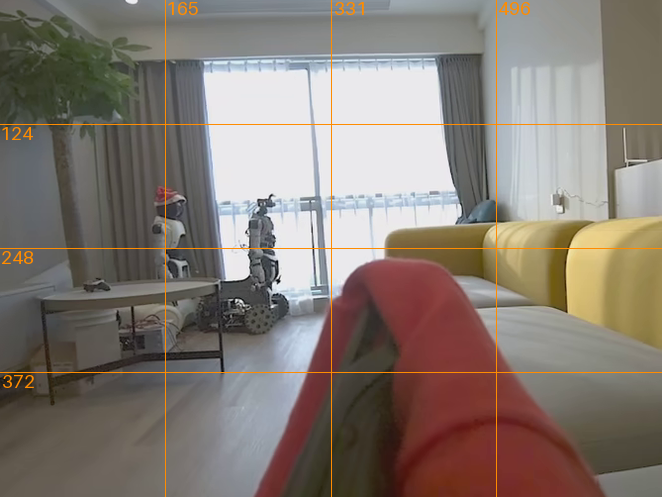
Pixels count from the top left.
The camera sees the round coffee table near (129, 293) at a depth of 2.44 metres.
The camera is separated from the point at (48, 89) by 2.83 metres.
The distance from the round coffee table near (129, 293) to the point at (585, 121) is 2.27 metres.
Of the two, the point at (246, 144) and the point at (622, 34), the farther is the point at (246, 144).
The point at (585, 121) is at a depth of 2.16 metres.
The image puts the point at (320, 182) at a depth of 4.16 metres.
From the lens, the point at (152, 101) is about 3.96 metres away.
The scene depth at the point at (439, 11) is 3.85 metres.
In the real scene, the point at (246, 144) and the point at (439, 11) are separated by 1.94 metres, point to point.
